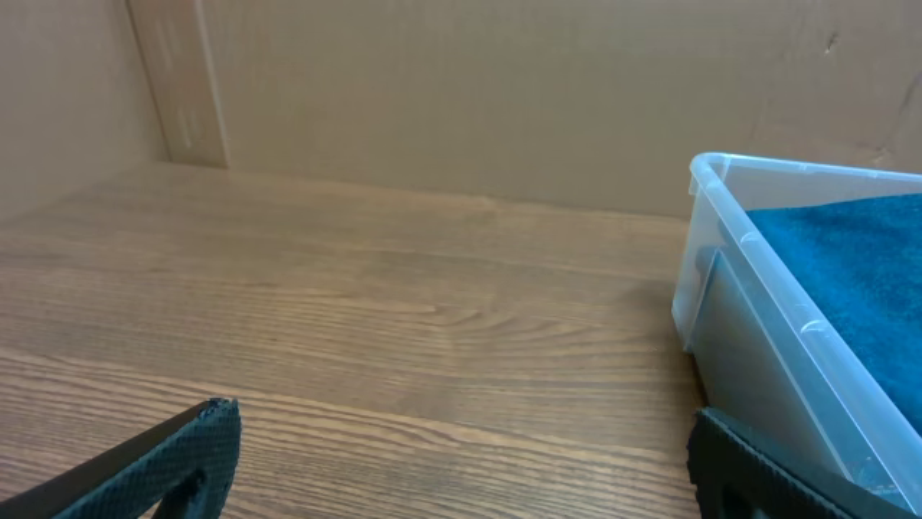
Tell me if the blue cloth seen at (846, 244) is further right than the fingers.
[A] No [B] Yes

B

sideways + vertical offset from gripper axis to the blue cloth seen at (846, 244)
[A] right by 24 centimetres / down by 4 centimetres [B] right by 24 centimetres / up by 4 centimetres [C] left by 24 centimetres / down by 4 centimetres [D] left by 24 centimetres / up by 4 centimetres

A

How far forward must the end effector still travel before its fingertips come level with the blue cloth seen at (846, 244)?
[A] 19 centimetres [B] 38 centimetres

A

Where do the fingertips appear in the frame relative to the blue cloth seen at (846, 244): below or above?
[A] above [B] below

B

